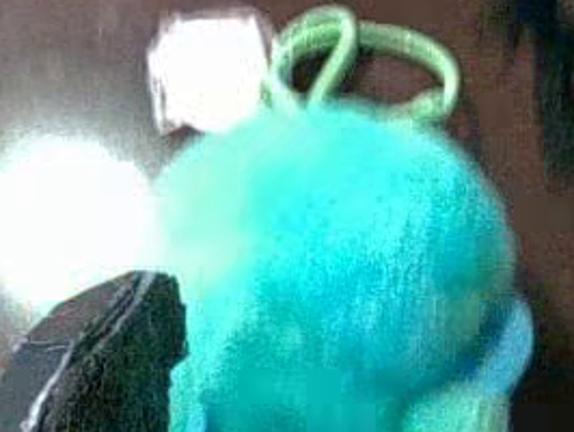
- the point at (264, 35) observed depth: 21.1 cm
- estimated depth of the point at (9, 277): 19.8 cm
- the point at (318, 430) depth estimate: 12.3 cm
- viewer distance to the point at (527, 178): 18.4 cm
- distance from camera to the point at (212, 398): 12.3 cm
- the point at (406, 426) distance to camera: 12.9 cm
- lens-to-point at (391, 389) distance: 12.6 cm
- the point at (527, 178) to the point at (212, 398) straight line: 9.3 cm
